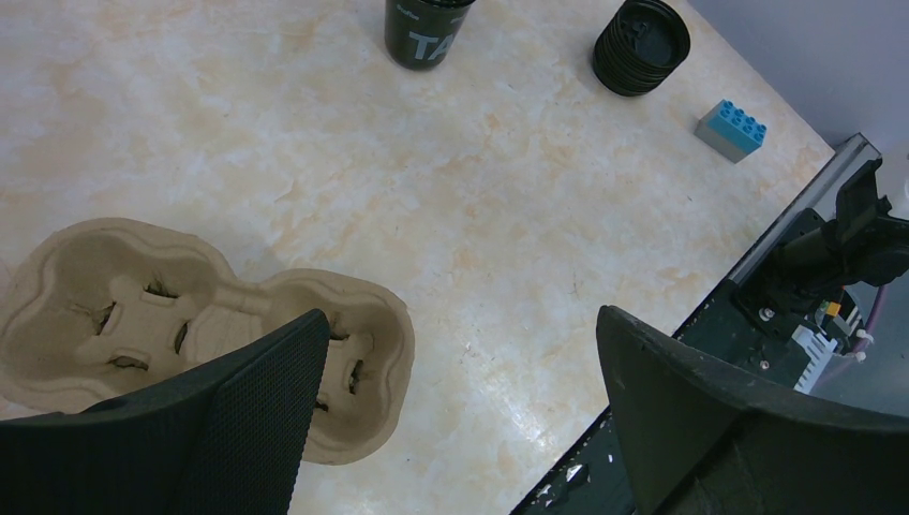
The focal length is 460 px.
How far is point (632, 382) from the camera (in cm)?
11.7
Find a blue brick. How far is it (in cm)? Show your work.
Location: (730, 122)
Endpoints: (712, 109), (761, 144)
Size in pixels = sqrt((761 - 712)^2 + (144 - 109)^2) = 60 px
Real size: about 6.9 cm
Distance = focal length * real size / size in pixels = 460 * 6.9 / 60 = 52.9 cm
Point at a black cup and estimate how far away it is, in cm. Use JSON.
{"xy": [425, 21], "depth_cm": 41.0}
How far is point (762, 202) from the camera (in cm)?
55.3
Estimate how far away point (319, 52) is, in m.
0.45
